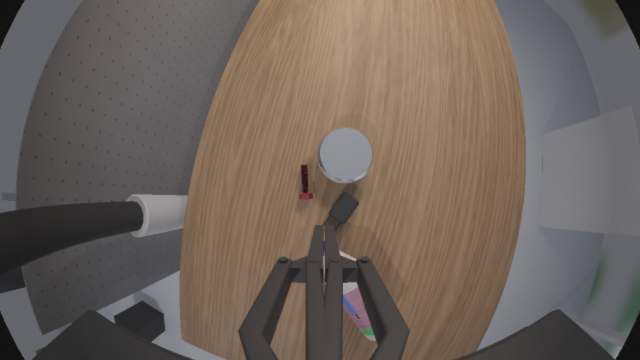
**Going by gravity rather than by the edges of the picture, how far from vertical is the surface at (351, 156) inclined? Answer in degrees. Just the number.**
90

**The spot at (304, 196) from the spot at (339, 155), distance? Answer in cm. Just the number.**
8

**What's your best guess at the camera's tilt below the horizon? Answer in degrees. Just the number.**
86

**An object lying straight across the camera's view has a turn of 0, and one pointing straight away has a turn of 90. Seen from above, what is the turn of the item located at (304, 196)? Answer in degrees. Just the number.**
86

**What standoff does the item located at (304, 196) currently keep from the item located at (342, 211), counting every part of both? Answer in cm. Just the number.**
3

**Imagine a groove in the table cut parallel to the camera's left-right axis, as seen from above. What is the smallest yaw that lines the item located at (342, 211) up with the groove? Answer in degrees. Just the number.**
54

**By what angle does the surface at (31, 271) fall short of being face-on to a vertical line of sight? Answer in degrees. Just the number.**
90

